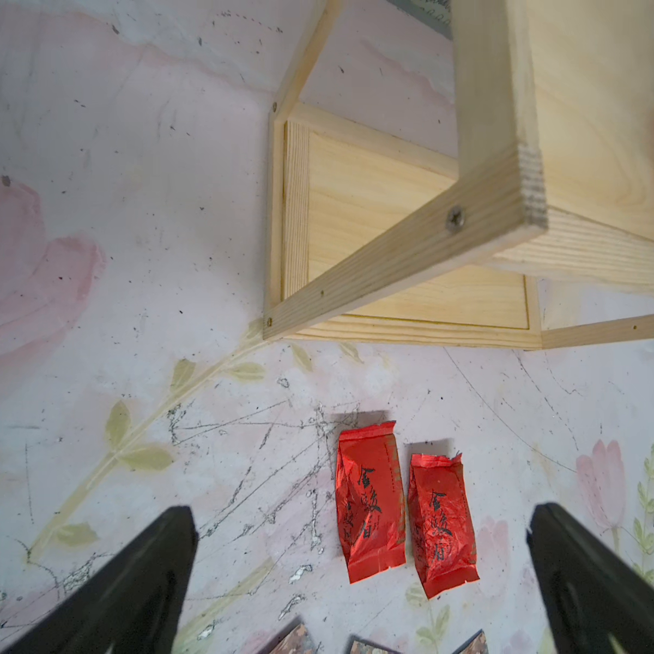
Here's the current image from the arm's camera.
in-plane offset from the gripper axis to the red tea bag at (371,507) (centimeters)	0.7 to the right; 15.4 down
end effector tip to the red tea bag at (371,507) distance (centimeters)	19.8
